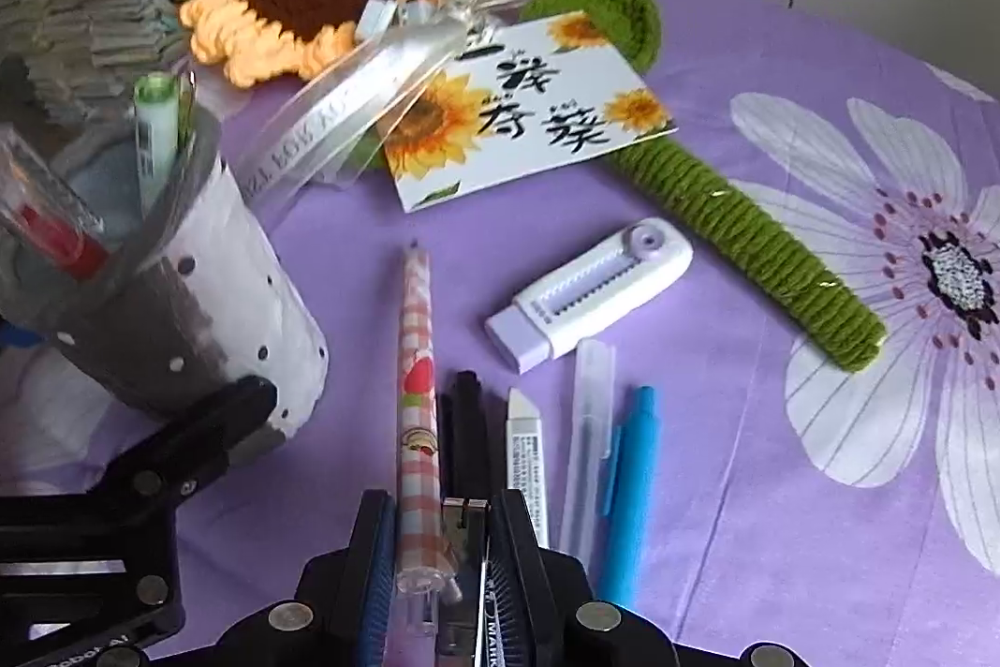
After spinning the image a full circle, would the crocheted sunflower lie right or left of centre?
left
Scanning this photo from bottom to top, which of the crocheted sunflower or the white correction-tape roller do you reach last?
the crocheted sunflower
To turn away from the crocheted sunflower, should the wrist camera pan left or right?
right
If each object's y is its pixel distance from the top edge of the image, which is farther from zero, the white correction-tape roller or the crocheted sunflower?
the white correction-tape roller
